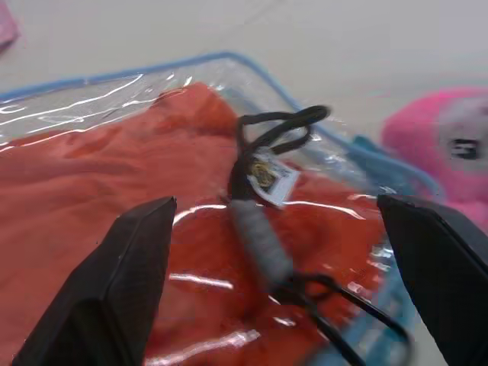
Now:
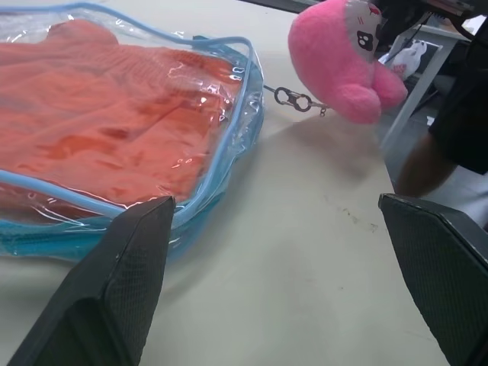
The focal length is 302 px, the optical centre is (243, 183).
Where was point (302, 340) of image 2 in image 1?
out of view
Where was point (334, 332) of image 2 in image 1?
out of view
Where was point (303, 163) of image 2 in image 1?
out of view
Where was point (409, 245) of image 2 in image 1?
on the gripper
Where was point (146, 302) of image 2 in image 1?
on the gripper
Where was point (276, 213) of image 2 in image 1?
out of view
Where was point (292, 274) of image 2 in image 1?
out of view
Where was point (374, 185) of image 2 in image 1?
out of view
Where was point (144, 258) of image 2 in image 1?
on the gripper
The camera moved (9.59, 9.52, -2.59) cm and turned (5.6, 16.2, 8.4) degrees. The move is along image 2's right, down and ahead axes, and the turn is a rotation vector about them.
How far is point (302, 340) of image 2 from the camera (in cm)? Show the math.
Same point in image 1: out of view, so can't triangulate
Estimated depth ~ 11.0 cm
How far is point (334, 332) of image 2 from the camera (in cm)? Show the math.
Same point in image 1: out of view, so can't triangulate
Estimated depth ~ 11.3 cm
